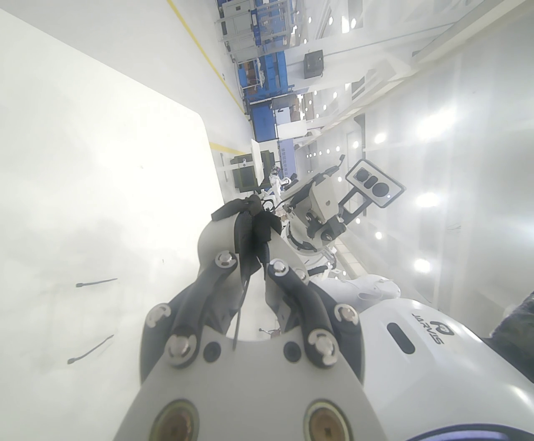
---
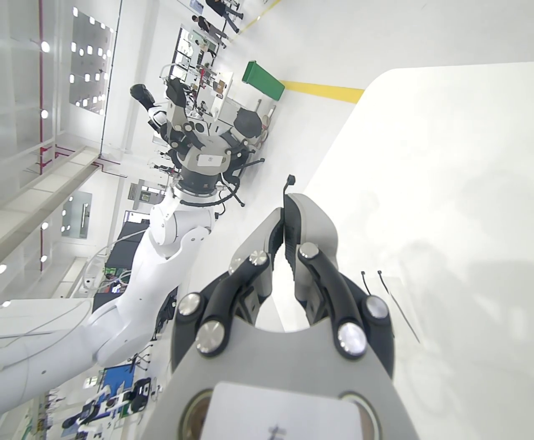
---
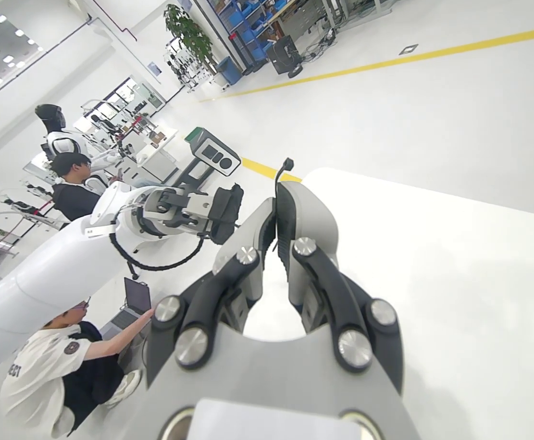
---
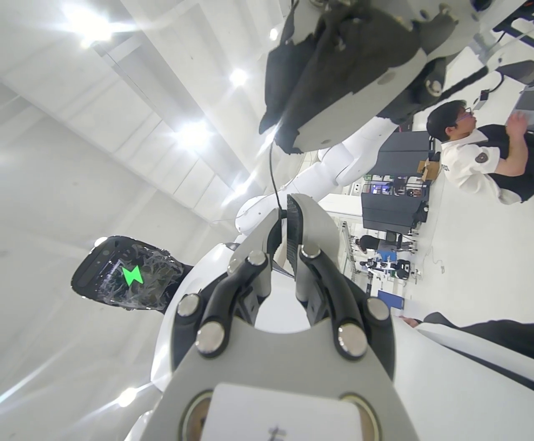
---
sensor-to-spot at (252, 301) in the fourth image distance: 0.08 metres.
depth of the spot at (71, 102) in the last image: 3.04 metres.
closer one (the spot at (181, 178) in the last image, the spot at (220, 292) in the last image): The spot at (220, 292) in the last image.
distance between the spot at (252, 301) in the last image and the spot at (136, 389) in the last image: 5.43 metres.
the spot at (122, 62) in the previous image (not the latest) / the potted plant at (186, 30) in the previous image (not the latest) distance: 2.08 metres.
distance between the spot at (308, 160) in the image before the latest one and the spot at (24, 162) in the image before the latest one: 6.62 metres.
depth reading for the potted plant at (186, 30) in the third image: 3.94 metres.
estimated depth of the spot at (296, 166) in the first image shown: 6.86 metres.
